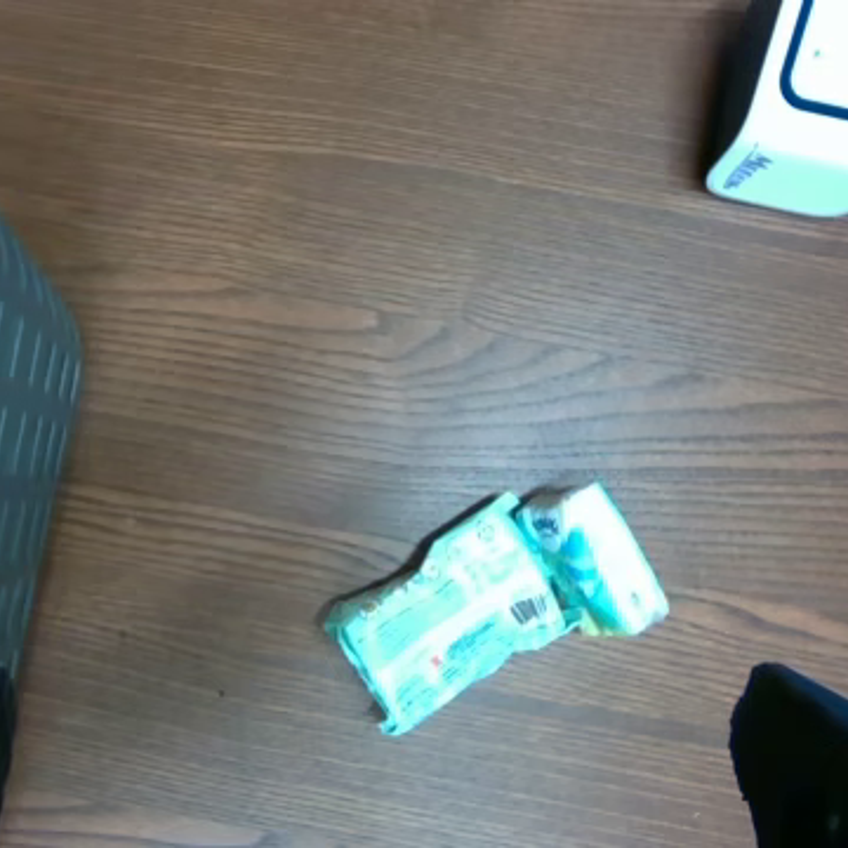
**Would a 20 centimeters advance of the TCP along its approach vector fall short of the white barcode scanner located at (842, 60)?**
Yes.

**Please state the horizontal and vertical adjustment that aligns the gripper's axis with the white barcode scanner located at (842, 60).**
The gripper should go 0.235 meters to the right and 0.070 meters up.

